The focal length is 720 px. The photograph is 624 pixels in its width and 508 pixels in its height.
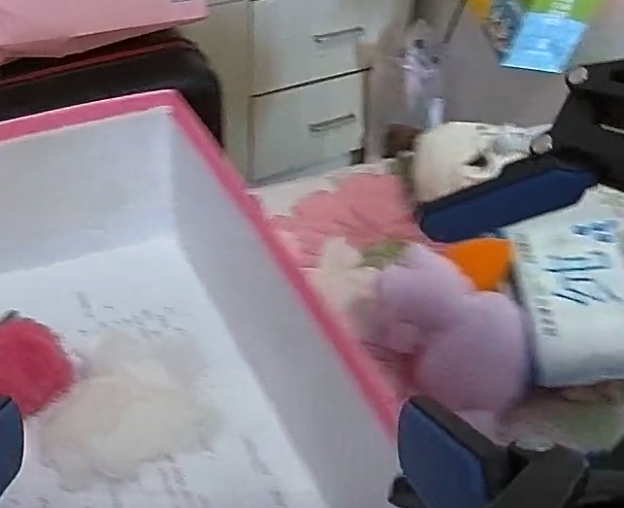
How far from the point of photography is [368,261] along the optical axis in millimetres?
466

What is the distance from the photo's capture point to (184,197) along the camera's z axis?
41.2 centimetres

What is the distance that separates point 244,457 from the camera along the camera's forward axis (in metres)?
0.346

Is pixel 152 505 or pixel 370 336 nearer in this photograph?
pixel 152 505

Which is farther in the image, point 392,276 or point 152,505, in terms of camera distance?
point 392,276

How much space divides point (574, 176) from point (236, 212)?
0.605 ft

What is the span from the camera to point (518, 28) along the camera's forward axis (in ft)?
2.939

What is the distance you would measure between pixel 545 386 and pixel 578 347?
0.028 meters

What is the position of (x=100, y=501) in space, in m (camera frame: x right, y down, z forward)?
(-0.097, 0.117, 0.317)

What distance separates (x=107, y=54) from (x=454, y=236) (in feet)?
2.567

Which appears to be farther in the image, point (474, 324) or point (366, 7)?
point (366, 7)

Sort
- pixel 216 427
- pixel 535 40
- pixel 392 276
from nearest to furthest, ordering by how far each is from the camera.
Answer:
pixel 216 427 → pixel 392 276 → pixel 535 40

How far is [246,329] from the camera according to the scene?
14.65 inches

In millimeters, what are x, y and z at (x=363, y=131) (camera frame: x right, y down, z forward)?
(106, -244, 1443)

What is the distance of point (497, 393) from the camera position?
1.193 ft

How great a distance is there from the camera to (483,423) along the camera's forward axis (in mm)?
355

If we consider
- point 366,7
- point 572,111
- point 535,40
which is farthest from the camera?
point 366,7

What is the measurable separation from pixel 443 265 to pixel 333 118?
3.339 ft

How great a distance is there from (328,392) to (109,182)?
197mm

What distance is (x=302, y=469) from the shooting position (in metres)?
0.342

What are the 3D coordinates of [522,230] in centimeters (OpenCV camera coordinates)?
(13.3, -1.4, 44.2)

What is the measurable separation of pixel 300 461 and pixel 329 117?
3.576 ft

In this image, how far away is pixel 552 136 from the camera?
20.5 cm
